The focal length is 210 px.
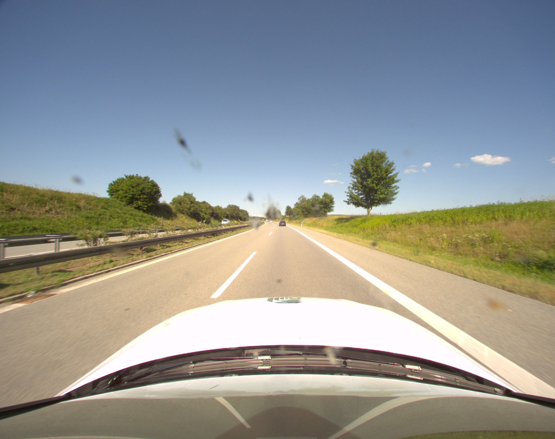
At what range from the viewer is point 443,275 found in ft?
17.8

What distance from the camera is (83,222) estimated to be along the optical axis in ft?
80.7

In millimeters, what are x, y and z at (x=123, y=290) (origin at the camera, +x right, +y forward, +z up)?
(-3645, 4798, -1642)

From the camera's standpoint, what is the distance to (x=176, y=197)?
188 feet

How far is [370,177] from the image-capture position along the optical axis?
29542mm

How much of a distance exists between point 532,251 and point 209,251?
13.5m

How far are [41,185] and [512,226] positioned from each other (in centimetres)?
4263

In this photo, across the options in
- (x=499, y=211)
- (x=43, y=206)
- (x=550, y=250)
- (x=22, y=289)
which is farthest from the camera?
(x=43, y=206)

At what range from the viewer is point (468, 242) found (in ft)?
33.7

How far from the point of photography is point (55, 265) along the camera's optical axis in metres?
6.18

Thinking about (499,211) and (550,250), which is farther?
(499,211)

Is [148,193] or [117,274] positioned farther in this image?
[148,193]

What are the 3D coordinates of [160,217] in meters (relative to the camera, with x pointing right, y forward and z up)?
(-24.92, 42.98, 0.19)

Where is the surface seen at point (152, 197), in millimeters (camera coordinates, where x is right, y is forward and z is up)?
(-24558, 39670, 3931)

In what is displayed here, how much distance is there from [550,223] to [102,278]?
660 inches

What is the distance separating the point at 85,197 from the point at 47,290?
33687 mm

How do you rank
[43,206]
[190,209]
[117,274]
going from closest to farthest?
1. [117,274]
2. [43,206]
3. [190,209]

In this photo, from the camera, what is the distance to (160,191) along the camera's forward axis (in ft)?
142

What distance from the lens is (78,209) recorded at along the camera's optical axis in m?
26.2

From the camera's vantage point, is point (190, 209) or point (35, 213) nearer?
point (35, 213)

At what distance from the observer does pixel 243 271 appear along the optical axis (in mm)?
6487

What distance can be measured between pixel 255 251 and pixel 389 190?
27322 millimetres

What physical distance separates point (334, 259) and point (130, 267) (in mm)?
7438
